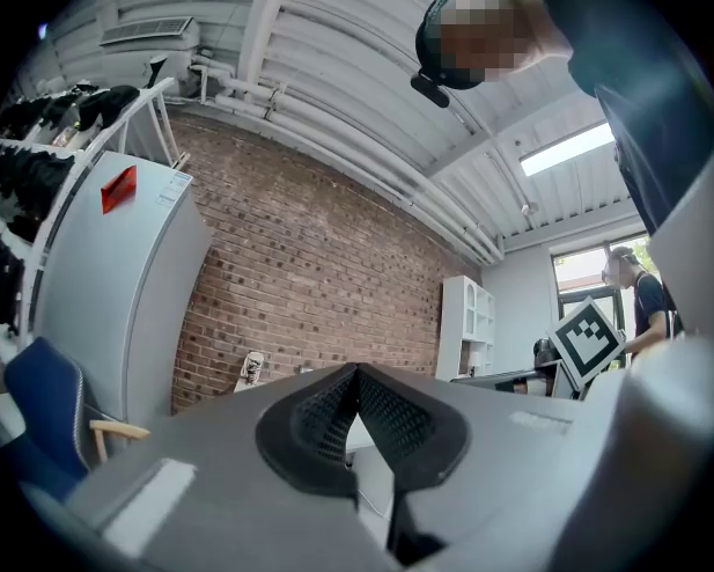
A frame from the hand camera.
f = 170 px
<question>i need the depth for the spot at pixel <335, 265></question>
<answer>4.2 ft</answer>
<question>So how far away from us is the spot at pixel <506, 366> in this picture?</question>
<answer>6.2 ft</answer>
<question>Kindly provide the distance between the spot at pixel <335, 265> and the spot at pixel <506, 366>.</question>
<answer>8.6 ft</answer>
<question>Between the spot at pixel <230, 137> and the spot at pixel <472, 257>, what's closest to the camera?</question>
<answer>The spot at pixel <230, 137></answer>
